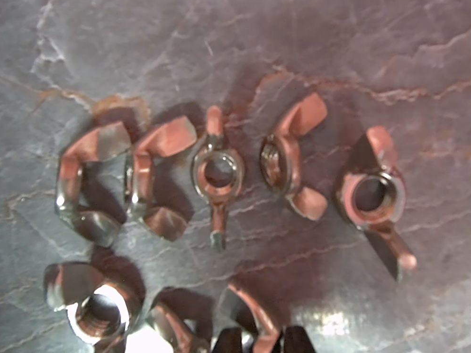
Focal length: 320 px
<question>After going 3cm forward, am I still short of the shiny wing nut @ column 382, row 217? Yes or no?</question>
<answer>no</answer>
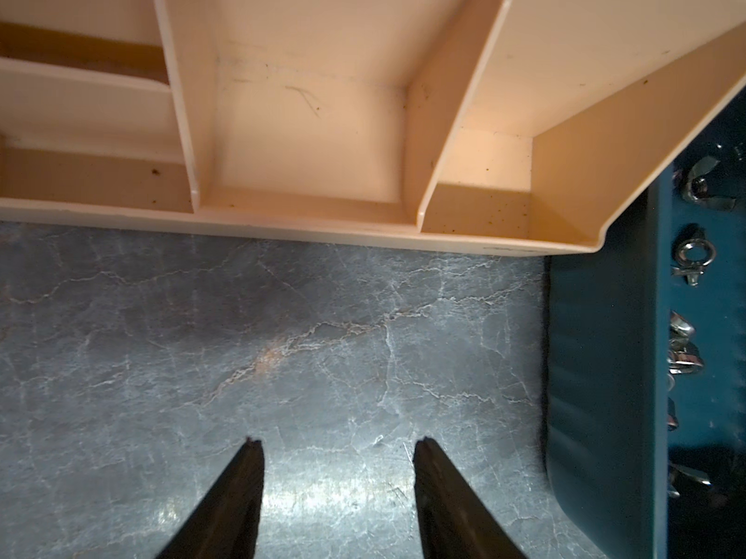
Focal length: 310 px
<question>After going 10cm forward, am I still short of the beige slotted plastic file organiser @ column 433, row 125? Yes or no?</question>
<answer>no</answer>
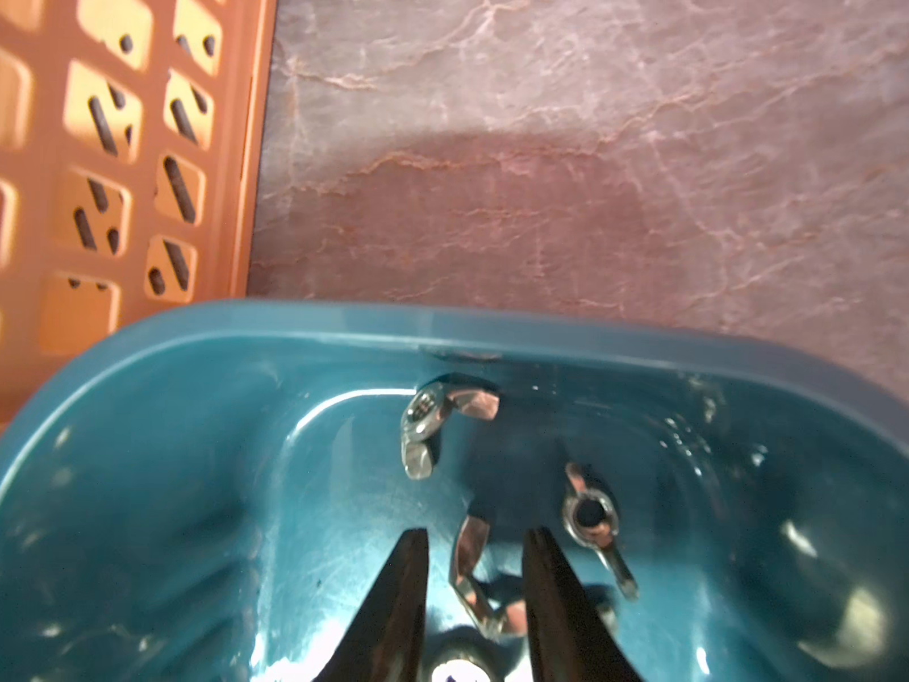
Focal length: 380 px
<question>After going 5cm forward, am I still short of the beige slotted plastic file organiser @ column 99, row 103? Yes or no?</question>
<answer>no</answer>
